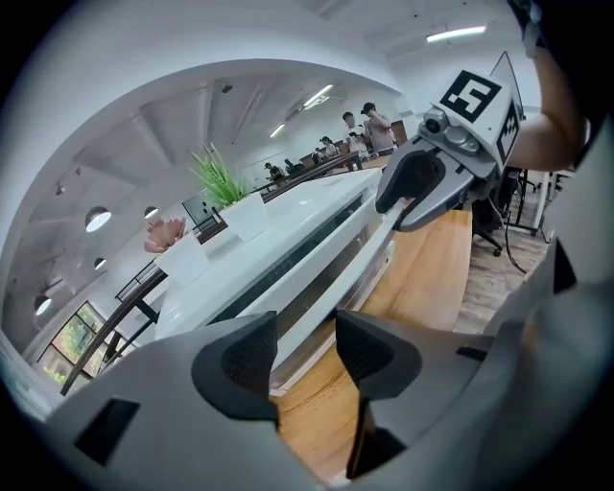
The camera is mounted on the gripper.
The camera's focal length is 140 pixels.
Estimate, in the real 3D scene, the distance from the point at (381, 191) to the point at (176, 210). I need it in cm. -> 612.1 cm
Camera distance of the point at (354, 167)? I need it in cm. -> 174.2 cm
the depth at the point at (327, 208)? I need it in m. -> 0.181 m
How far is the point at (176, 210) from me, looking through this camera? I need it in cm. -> 401.8 cm
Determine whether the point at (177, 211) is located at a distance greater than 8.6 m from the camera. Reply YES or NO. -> NO
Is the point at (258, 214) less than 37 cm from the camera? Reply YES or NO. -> YES
